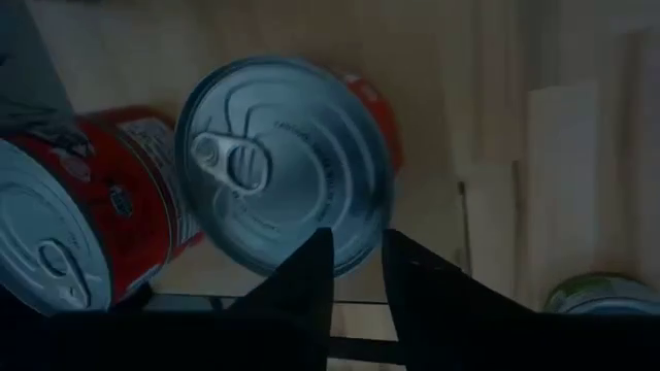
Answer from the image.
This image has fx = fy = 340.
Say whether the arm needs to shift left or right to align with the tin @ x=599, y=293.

Right

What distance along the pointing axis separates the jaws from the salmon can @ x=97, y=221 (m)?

Approx. 0.006 metres

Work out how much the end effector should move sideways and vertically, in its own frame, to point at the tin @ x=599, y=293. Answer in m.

Right 0.191 metres, down 0.104 metres

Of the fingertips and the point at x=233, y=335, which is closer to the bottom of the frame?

The point at x=233, y=335

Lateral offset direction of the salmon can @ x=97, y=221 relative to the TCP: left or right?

Left

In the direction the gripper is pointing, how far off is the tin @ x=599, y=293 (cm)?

Approx. 11.1 centimetres

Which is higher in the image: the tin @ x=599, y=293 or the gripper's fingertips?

The gripper's fingertips

